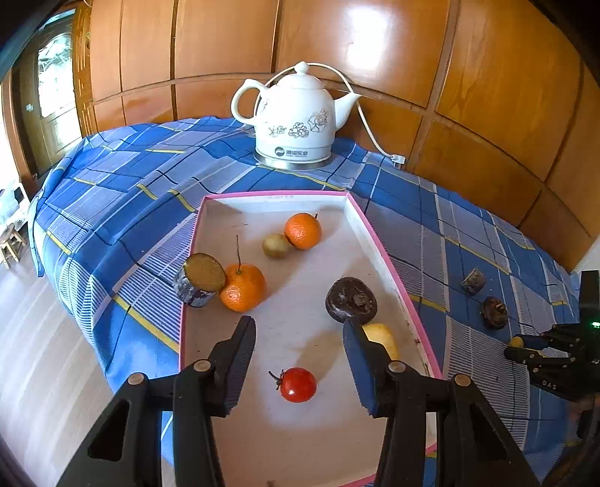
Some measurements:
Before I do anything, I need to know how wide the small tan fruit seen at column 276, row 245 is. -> ~27 mm
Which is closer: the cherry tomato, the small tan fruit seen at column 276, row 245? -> The cherry tomato
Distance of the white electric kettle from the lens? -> ~322 mm
